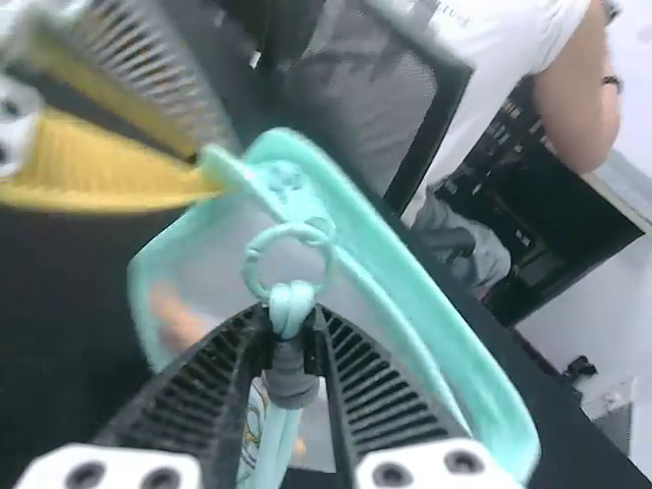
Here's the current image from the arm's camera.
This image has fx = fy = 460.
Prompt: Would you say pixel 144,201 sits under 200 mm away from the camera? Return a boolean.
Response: true

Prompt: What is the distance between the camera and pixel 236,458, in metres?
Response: 0.093 m

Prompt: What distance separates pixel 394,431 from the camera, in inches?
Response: 3.4 in

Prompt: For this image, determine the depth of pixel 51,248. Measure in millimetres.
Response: 302 mm

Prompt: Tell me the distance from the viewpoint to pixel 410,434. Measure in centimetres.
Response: 8.6 cm

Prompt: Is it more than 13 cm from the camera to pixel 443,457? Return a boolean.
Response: false

